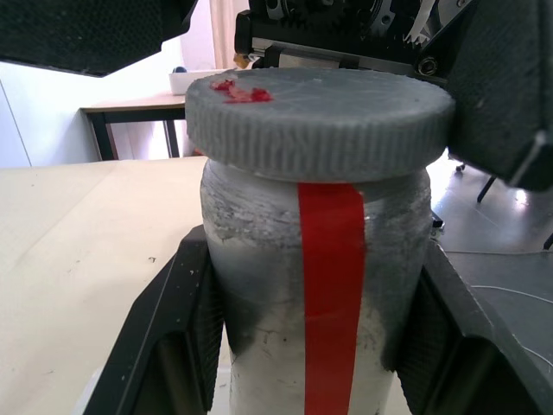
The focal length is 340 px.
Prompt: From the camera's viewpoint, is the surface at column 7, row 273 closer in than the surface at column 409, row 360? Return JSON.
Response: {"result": false}

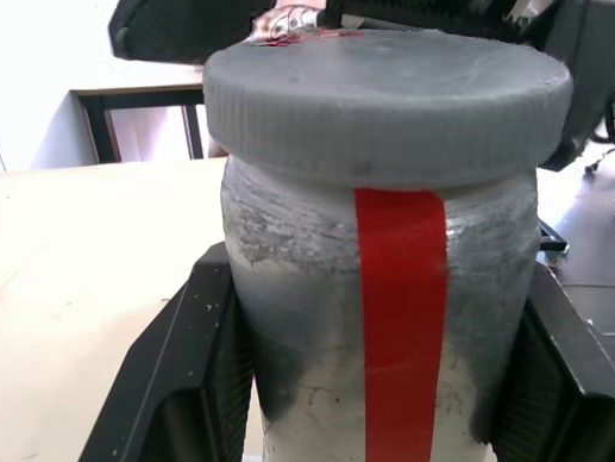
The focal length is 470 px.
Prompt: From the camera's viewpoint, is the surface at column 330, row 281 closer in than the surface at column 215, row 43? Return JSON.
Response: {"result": true}

